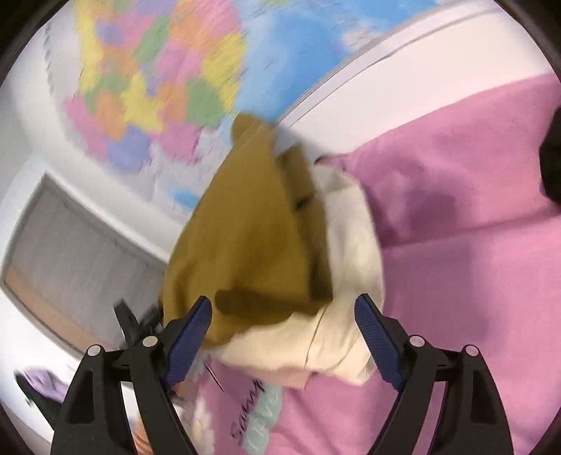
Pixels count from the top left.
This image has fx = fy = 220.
Q1. what depth is the point at <452, 294> at
A1. 10.9 centimetres

Q2. What is the direct line distance between the point at <186, 188> and the point at <449, 148>?
A2. 46.3 centimetres

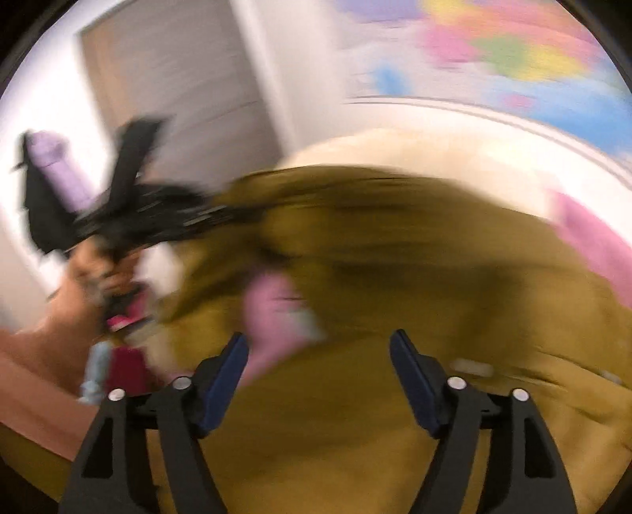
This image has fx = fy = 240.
Q3. what depth is the door near <177, 99> at
A3. 91.3 centimetres

Q4. What is the direct line distance between the door near <177, 99> and the shirt near <395, 276>?
A4. 145.7 centimetres

